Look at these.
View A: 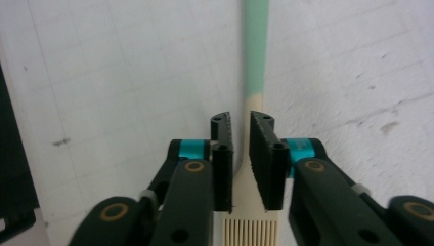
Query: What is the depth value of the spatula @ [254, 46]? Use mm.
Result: 133mm
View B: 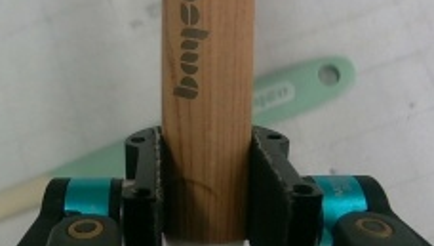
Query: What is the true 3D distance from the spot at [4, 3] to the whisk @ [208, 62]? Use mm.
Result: 106mm
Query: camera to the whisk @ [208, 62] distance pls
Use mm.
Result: 88mm
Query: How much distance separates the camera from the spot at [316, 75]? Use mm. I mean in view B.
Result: 144mm
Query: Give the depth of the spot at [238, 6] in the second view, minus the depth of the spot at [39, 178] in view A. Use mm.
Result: -41mm
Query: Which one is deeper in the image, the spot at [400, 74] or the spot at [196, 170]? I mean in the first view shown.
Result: the spot at [400, 74]
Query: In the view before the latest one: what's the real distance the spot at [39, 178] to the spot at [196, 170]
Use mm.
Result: 121mm
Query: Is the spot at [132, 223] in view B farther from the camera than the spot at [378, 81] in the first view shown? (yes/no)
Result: no
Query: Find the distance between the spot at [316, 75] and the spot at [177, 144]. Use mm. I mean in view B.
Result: 70mm
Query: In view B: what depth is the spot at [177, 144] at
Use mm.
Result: 91mm
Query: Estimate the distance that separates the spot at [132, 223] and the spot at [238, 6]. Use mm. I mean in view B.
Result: 50mm
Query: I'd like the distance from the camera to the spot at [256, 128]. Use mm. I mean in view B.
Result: 103mm
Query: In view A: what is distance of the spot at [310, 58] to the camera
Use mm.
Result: 132mm
